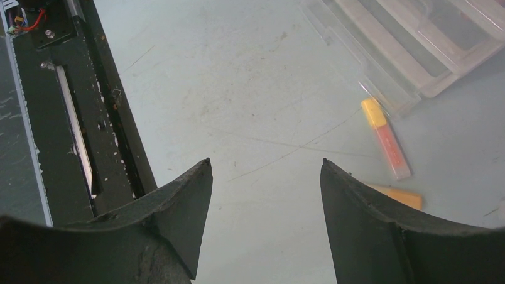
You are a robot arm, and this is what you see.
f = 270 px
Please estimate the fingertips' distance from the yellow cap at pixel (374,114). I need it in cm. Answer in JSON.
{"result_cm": 27.1}
